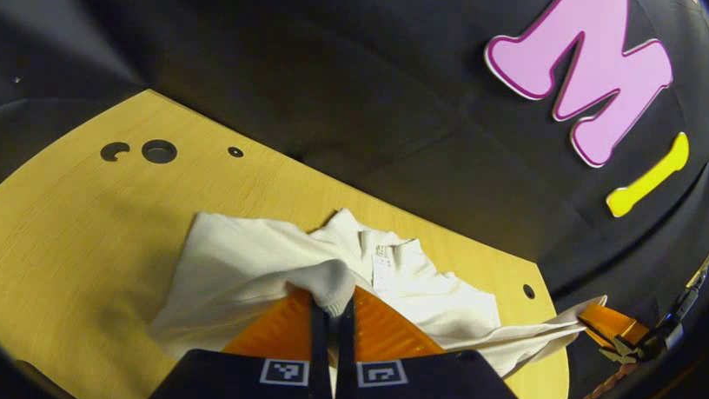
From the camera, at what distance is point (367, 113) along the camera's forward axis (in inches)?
14.16

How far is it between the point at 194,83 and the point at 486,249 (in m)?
0.711

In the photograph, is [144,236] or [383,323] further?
[144,236]

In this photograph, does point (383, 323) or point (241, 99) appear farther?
point (241, 99)

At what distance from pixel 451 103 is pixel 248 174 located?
1.052ft

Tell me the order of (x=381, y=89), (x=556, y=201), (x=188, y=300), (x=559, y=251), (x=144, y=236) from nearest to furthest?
(x=188, y=300) < (x=144, y=236) < (x=381, y=89) < (x=556, y=201) < (x=559, y=251)

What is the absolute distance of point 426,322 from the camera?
0.365 m

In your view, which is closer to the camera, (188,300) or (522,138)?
(188,300)

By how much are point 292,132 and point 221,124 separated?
0.502 feet

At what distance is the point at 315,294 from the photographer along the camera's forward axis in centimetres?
12.2

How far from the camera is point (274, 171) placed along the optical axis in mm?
450

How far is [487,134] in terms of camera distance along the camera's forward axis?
0.350 metres

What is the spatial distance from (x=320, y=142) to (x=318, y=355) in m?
0.385

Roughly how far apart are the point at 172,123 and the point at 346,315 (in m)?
0.470

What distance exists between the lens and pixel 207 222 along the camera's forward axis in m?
0.299

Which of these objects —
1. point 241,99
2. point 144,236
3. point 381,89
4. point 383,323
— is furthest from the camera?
point 241,99

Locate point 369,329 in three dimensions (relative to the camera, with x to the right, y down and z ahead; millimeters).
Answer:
(7, 60, 101)

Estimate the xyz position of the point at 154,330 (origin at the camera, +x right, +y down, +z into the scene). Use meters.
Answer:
(-0.179, 0.149, 0.182)

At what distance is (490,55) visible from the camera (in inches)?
9.84

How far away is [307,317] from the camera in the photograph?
107mm

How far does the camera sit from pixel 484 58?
25.7cm

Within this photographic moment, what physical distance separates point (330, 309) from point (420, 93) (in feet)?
0.990

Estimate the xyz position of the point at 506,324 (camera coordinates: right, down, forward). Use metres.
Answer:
(0.302, 0.292, 0.443)
